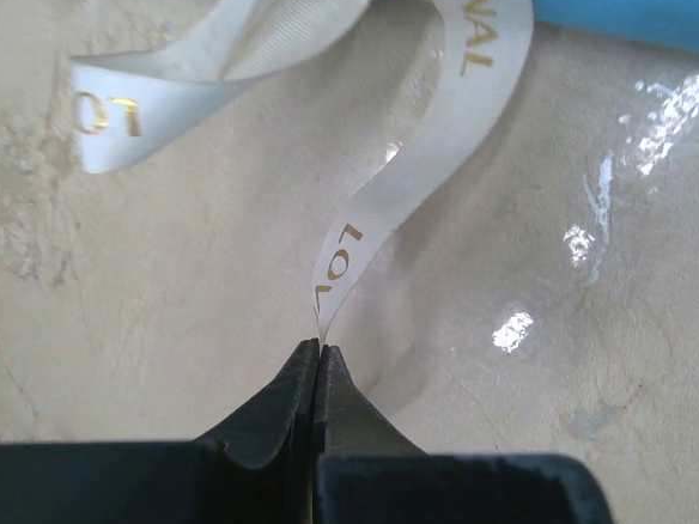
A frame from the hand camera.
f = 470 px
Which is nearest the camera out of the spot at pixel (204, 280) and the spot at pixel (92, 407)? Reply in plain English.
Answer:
I'd say the spot at pixel (204, 280).
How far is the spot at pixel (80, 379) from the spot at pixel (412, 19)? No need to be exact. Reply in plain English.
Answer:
My estimate is 11 inches.
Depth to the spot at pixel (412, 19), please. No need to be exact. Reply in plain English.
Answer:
I'd say 6 inches.
